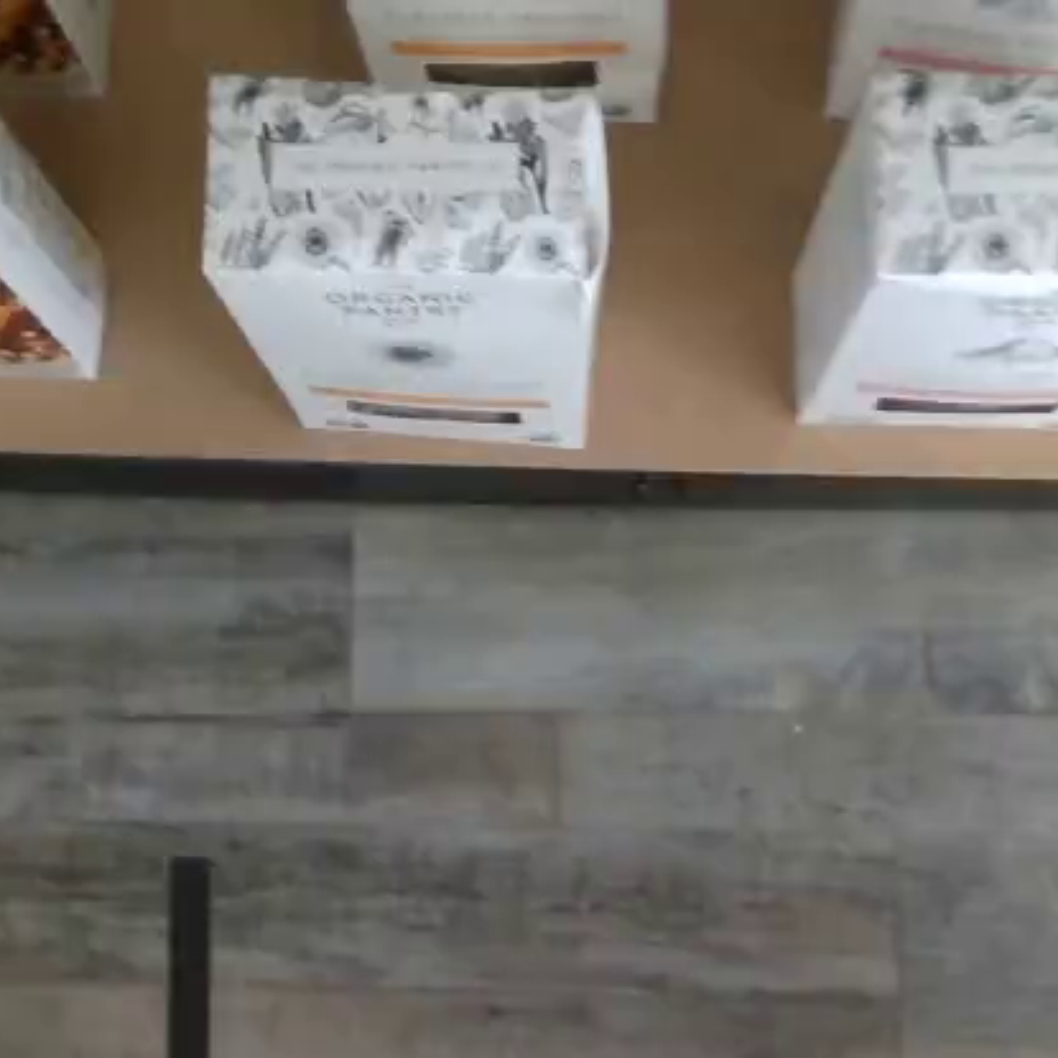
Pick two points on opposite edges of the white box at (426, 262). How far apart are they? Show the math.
Real size ≈ 12.4 cm
Edge pixels: (202, 251), (602, 272)
Apparent size = √((602 − 202)² + (272 − 251)²) = 401 px
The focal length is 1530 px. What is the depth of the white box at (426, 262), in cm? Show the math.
Depth = focal length × real size / apparent size = 1530 × 12.4 / 401 = 47.3 cm
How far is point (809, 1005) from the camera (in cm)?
67.9
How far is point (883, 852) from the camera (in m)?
0.688
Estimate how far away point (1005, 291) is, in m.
0.479
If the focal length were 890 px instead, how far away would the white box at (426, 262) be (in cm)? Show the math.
Depth = focal length × real size / apparent size = 890 × 12.4 / 401 = 27.5 cm
